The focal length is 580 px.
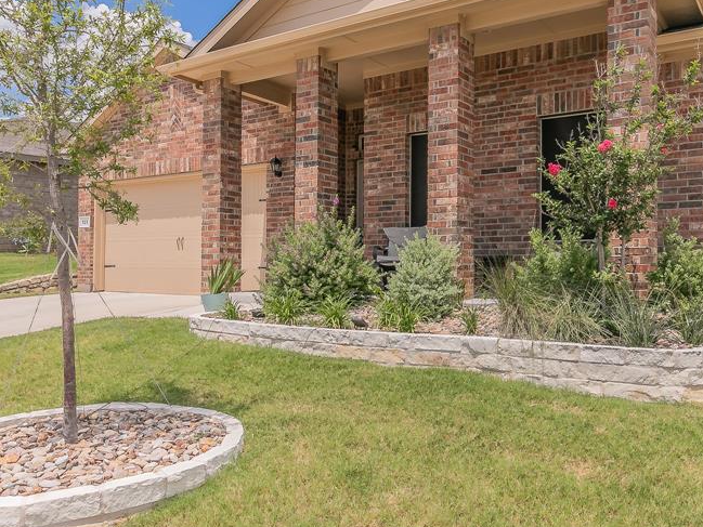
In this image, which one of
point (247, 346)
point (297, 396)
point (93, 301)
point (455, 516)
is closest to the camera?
point (455, 516)

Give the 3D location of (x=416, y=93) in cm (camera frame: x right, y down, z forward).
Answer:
(97, -252, 835)

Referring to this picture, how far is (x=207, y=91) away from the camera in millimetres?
8563

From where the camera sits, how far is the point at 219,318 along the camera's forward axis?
6.42 metres

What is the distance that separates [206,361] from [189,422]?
5.12ft

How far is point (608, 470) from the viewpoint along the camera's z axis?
10.5 ft

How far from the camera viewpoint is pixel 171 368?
539cm

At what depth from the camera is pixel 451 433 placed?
372 centimetres

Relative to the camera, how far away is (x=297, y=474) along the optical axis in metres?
3.28

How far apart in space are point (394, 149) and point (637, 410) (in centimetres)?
551

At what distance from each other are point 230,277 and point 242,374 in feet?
8.70

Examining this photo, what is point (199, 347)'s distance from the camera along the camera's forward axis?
5921 mm

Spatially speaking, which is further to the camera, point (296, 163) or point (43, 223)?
point (296, 163)

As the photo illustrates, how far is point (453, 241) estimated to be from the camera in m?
6.32

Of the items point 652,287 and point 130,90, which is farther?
point 652,287

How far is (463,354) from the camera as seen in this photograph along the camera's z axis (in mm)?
4792

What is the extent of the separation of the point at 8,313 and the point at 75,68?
7346 mm

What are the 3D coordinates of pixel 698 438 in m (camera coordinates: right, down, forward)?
(2.13, 1.07, 3.49)

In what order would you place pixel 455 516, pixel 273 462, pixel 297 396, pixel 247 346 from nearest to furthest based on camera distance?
pixel 455 516, pixel 273 462, pixel 297 396, pixel 247 346

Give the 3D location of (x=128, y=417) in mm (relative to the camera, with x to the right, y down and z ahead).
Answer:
(-1505, 1036, 4053)

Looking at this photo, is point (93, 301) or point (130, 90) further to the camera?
point (93, 301)

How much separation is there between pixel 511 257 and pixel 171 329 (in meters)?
4.32

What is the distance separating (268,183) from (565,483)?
7.80 meters
